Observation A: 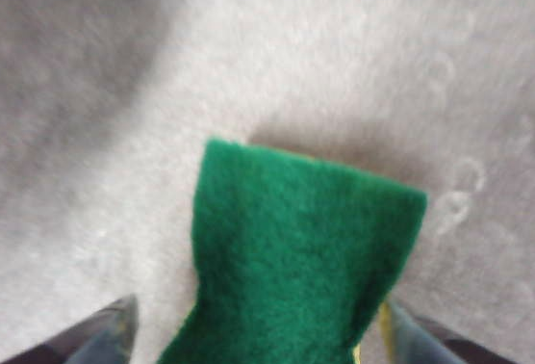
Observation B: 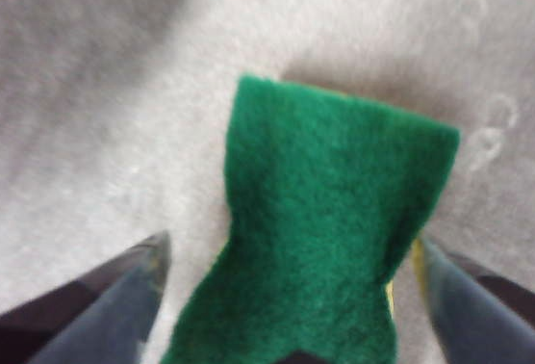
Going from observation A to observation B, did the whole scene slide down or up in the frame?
Up.
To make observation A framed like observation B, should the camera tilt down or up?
Down.
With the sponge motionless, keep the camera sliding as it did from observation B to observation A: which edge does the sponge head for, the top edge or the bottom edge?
The bottom edge.
